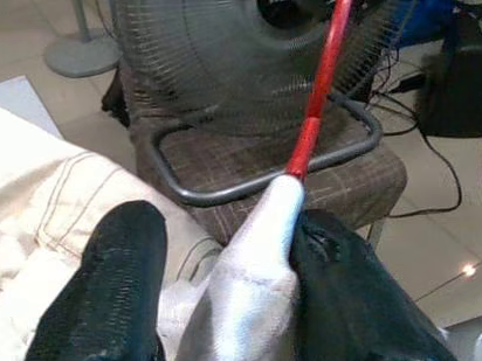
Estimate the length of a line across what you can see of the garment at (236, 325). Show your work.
True size ≈ 1.8 cm
Opposite edges: (192, 314), (293, 340)
Size in the image = √((293 − 192)² + (340 − 314)²) = 104 px
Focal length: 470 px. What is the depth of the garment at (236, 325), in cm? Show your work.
Distance = focal length × true size / size in the image = 470 × 1.8 / 104 = 8.1 cm
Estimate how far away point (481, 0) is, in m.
0.318
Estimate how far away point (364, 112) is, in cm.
94.8
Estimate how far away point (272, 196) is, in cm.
8.9
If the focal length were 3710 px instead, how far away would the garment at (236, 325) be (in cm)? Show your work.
Distance = focal length × true size / size in the image = 3710 × 1.8 / 104 = 64.2 cm
